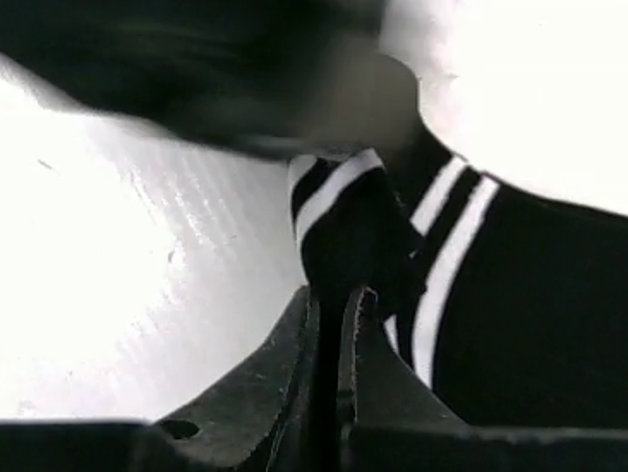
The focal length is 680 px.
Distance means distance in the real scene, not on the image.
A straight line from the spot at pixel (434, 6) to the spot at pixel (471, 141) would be 0.036 meters long.
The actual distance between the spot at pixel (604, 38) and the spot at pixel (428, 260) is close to 0.076 meters.
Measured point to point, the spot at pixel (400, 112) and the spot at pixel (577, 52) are 0.051 meters apart.
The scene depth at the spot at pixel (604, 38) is 0.172 meters.
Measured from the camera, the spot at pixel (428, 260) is 0.164 meters away.
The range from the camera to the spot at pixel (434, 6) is 0.171 meters.
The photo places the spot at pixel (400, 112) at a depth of 0.167 meters.
